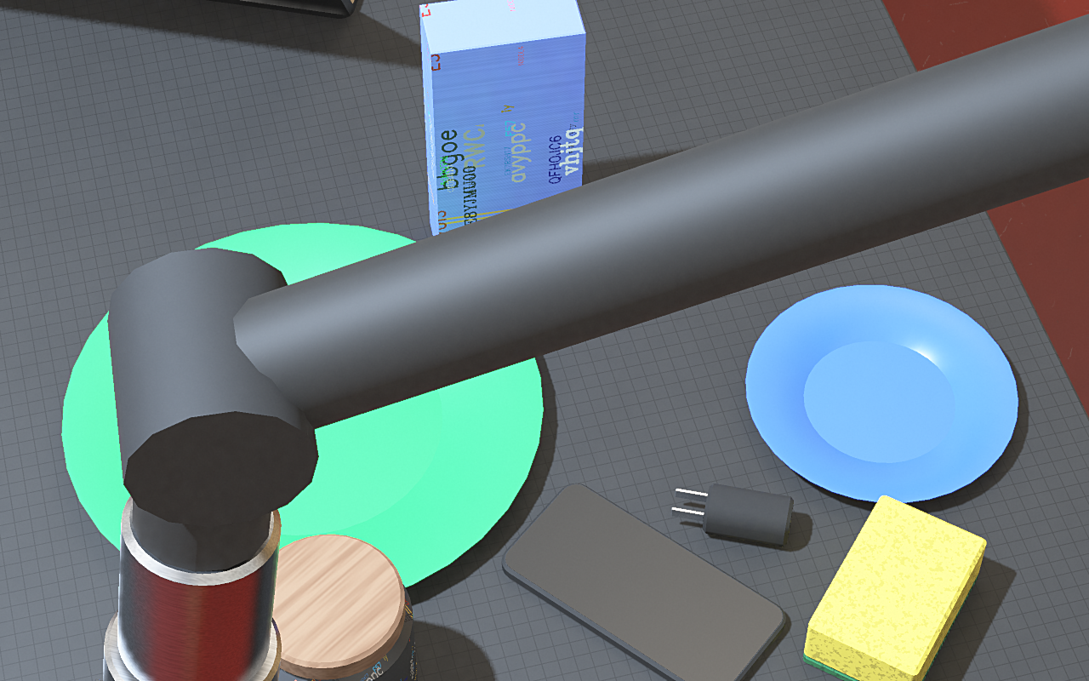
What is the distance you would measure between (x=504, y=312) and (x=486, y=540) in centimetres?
54.2

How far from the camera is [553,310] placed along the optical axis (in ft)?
2.66

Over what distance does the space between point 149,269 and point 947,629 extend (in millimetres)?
588

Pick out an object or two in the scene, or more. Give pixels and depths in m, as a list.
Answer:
- box (500,105): 1.355 m
- sponge (894,597): 1.276 m

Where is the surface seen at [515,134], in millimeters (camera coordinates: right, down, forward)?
(-16, -116, 1376)

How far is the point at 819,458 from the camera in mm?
1362

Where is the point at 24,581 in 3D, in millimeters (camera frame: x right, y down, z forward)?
(-281, 130, 1323)

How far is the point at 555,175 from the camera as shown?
141.1cm

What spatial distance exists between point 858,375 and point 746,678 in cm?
21.0

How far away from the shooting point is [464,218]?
4.674ft

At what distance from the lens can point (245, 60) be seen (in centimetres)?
156.3

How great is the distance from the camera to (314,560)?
1215mm

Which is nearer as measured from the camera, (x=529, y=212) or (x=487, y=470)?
(x=529, y=212)

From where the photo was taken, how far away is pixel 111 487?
1.34 metres

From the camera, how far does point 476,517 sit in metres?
1.33

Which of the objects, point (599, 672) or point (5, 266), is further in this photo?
point (5, 266)

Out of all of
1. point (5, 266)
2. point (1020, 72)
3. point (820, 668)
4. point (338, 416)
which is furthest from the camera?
point (5, 266)

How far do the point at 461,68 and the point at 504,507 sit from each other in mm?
239
